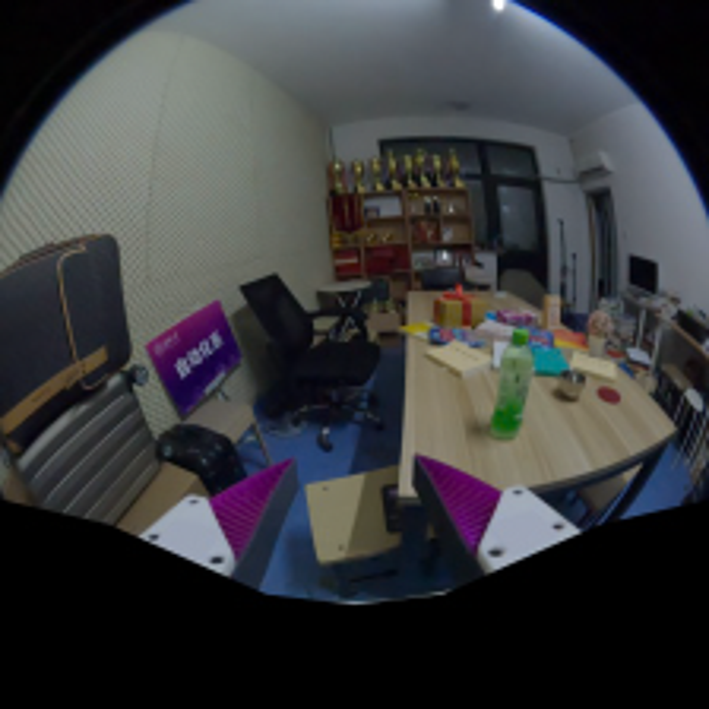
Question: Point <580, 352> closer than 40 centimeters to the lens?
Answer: No

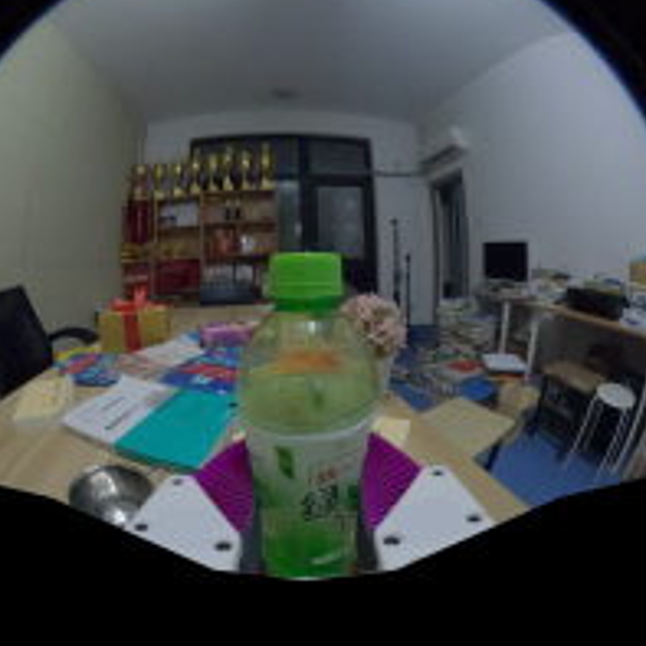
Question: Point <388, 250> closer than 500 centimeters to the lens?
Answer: Yes

